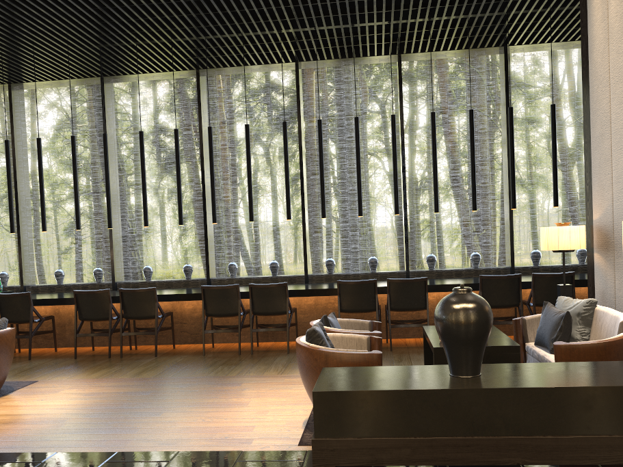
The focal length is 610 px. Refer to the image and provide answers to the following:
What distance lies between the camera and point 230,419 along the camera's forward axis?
439 cm

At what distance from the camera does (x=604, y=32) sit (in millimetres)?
5037

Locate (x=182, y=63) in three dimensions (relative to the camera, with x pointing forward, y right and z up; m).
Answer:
(8.89, -1.86, 2.44)

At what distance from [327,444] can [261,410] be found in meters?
1.70

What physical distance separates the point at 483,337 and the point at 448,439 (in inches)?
22.1

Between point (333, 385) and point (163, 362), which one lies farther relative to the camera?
point (163, 362)

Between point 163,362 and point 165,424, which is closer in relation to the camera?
point 165,424

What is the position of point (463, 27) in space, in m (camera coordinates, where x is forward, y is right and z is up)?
(7.90, 1.95, 2.63)

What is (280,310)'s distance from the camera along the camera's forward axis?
710cm

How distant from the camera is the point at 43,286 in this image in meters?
9.53

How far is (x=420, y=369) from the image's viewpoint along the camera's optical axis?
3413 mm

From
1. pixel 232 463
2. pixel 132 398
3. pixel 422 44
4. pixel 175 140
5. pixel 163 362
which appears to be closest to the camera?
pixel 232 463

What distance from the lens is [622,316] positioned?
4081mm

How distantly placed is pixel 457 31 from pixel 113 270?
6190 mm

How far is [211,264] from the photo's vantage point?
9230 millimetres

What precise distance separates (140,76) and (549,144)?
1605cm

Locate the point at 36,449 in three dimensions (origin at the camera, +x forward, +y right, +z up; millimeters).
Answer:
(3903, -1797, -1413)

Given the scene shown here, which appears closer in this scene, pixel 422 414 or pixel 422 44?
pixel 422 414

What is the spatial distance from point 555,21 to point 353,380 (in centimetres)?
641

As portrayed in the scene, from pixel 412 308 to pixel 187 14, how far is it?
4281 millimetres

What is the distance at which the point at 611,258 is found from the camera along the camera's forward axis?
4975 millimetres

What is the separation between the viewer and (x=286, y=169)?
25.8ft

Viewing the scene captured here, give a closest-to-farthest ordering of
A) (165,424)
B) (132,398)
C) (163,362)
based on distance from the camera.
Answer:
1. (165,424)
2. (132,398)
3. (163,362)
